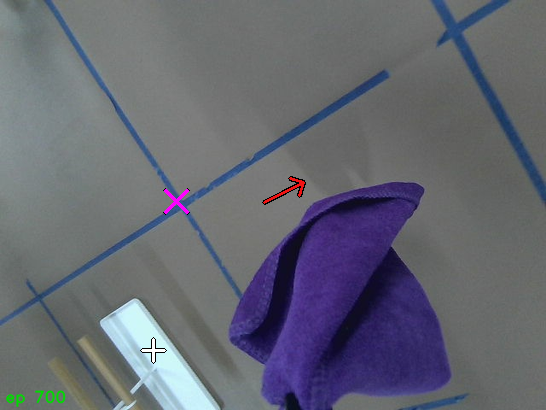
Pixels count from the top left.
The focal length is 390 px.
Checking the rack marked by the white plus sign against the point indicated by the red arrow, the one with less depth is the point indicated by the red arrow.
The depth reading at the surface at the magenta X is 562mm.
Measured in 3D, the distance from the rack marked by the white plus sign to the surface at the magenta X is 285mm.
